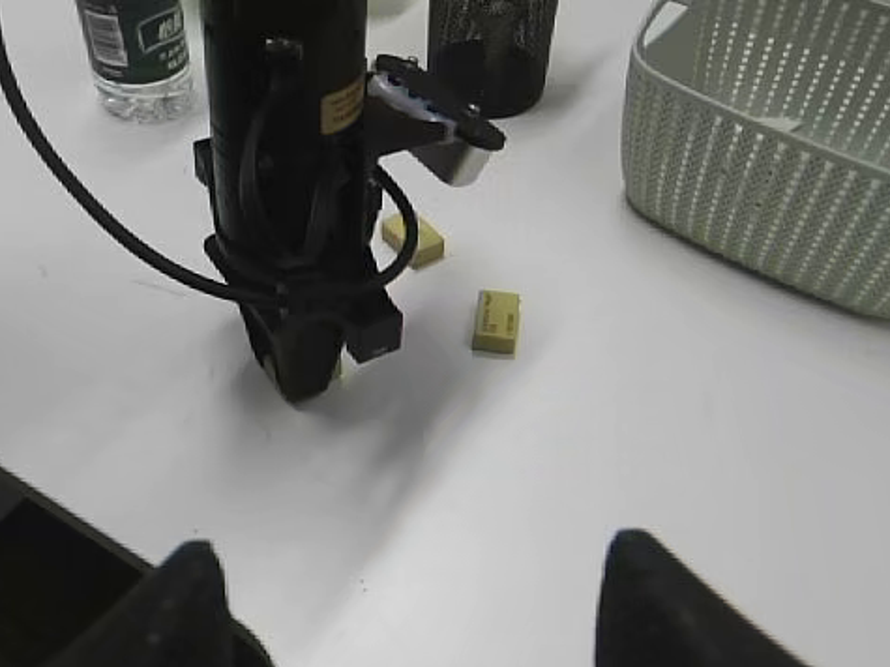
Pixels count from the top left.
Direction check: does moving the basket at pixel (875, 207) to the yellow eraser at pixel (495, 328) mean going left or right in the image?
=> left
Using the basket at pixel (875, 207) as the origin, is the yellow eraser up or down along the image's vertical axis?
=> down
